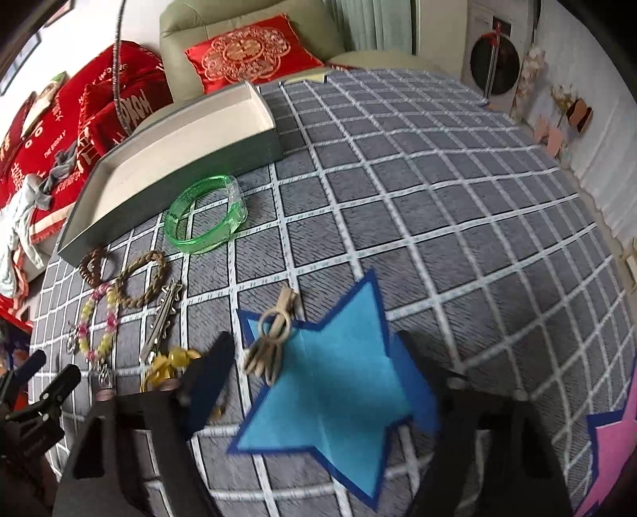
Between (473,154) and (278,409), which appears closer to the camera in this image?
(278,409)

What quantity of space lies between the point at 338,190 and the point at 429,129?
0.147 m

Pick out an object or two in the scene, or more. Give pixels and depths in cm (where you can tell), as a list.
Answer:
- braided tan bracelet (141, 284)
- blue paper star (331, 402): 11.4 cm
- green bangle (207, 214)
- yellow bracelet (167, 368)

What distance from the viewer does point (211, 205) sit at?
194mm

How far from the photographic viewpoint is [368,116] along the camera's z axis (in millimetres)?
234

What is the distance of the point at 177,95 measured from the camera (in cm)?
72.9

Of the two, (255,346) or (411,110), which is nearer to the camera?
(255,346)

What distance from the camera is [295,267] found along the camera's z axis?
154mm

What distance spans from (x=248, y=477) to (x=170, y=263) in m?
0.161

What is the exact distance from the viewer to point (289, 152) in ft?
0.701

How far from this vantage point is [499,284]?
5.02 inches

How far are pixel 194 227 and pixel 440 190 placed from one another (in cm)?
20.3

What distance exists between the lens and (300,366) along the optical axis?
0.410 ft

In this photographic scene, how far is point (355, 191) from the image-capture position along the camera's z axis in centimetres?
17.7

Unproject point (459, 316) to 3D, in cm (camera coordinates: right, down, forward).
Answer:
(8.7, 2.6, 12.4)

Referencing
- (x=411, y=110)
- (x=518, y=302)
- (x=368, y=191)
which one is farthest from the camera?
(x=411, y=110)

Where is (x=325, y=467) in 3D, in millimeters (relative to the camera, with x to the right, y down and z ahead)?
(7, 101, 96)

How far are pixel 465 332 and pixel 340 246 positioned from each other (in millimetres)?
95
